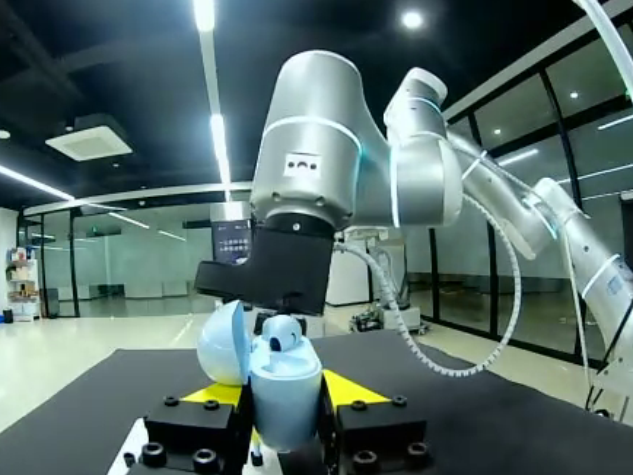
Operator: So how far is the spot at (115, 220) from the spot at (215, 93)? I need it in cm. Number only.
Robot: 346
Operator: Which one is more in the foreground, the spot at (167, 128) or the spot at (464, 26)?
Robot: spot at (464, 26)
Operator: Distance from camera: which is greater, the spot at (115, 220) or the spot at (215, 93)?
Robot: spot at (115, 220)
